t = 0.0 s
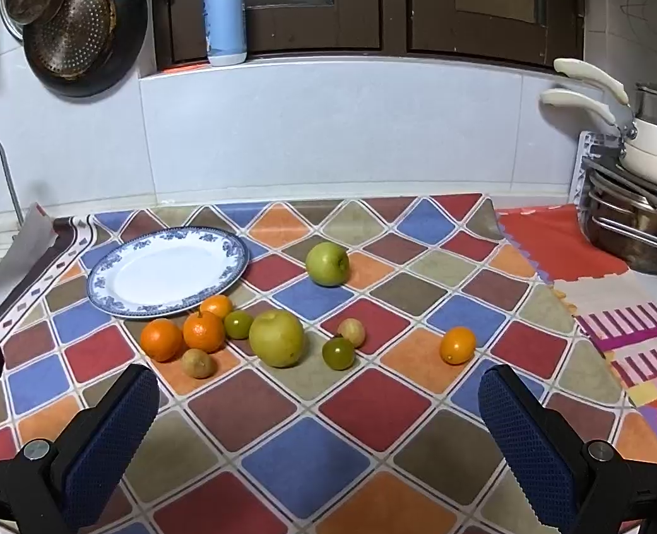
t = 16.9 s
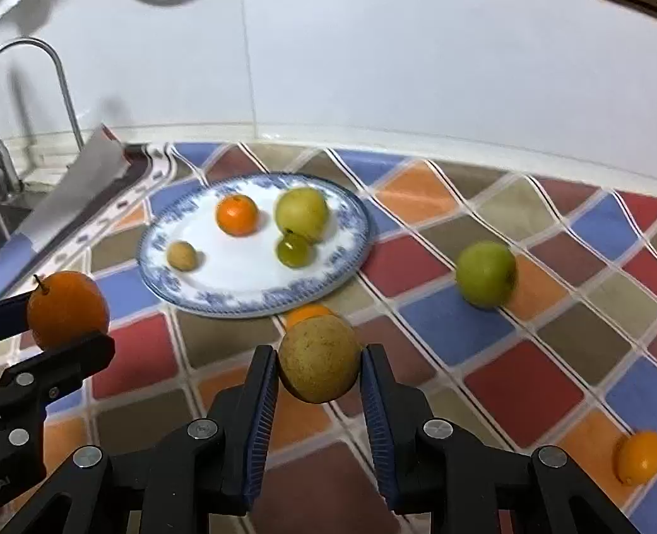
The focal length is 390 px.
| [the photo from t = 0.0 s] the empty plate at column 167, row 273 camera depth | 47.2 cm |
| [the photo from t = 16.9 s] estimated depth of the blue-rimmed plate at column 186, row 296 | 29.0 cm |
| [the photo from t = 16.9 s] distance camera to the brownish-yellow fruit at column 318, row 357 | 10.9 cm |
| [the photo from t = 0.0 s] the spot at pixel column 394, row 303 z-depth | 41.9 cm |
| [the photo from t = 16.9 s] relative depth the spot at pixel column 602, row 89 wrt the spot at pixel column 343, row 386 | 19.3 cm |
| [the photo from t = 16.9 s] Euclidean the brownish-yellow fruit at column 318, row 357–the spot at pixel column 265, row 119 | 39.5 cm |
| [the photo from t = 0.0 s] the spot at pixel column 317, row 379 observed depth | 32.7 cm |
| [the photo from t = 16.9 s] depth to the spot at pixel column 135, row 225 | 39.2 cm |
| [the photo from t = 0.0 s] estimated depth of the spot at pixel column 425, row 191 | 58.9 cm |
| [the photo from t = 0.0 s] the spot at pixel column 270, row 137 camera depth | 54.3 cm |
